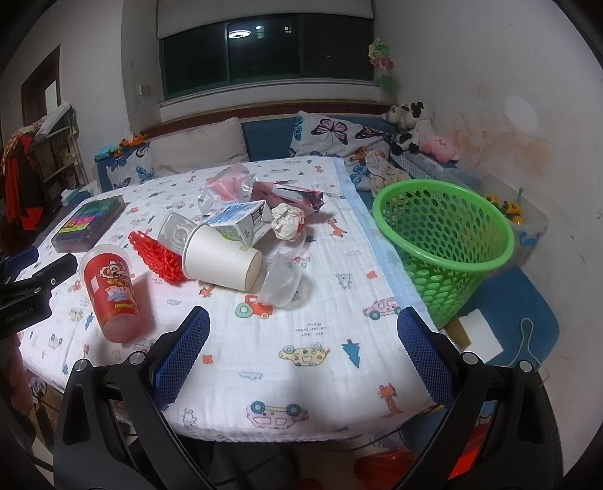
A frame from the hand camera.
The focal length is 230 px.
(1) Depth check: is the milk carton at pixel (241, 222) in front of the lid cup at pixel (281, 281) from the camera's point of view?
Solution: no
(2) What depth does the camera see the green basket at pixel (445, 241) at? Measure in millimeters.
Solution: 480 millimeters
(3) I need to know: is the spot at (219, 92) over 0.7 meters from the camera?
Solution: yes
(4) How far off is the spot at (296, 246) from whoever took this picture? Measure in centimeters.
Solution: 34.6 centimeters
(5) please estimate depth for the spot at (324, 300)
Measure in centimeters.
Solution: 26.7 centimeters
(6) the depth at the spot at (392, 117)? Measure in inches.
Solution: 49.3 inches
